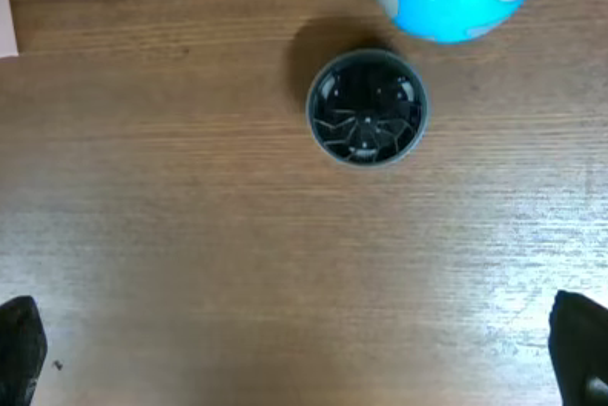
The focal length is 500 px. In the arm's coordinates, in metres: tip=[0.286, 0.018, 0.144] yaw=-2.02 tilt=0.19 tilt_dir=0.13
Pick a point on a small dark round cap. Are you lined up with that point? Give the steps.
Small dark round cap: pixel (367, 109)
Where the gripper would land: (315, 141)
Gap right in the picture ≈ 0.022 m
Gap up in the picture ≈ 0.015 m
Picture right, in the arm's axes = (cos(yaw), sin(yaw)) = (cos(-2.02), sin(-2.02)) = (-0.434, -0.901)
Picture up, in the arm's axes = (-sin(yaw), cos(yaw)) = (0.901, -0.434)
Move = gap right × picture right + gap up × picture up = 0.022 × (-0.434, -0.901) + 0.015 × (0.901, -0.434) = (0.004, -0.026) m
New position = tip + move = (0.286, 0.018) + (0.004, -0.026) = (0.290, -0.008) m
Distance to move = √(0.004² + (-0.026)²) = 0.026 m
Lined up (within 0.02 m)? 0.026 ≥ 0.02, so no
